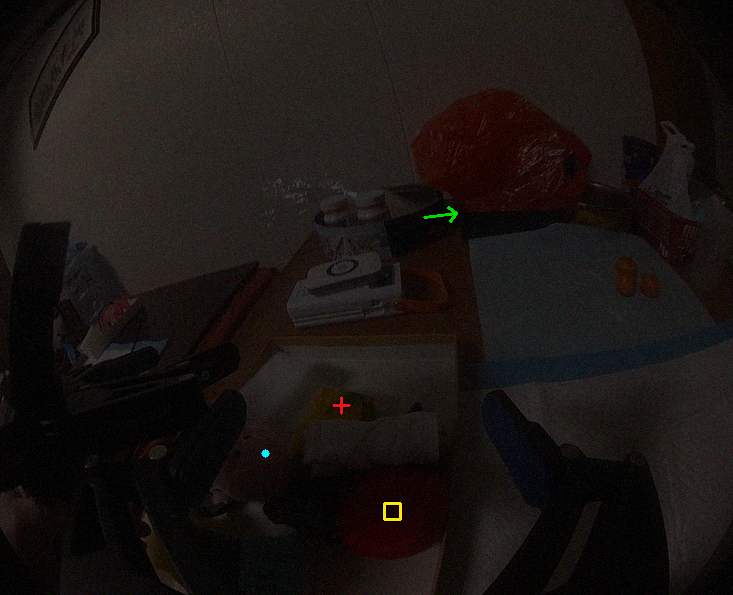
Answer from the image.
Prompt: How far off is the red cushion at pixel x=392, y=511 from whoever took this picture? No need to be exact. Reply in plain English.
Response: About 132 millimeters.

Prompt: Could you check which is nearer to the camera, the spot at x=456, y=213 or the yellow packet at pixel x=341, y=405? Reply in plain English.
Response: The yellow packet at pixel x=341, y=405 is closest.

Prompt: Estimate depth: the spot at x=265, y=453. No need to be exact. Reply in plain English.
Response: About 169 millimeters.

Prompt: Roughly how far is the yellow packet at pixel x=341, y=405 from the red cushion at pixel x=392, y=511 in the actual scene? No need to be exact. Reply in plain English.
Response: roughly 100 millimeters

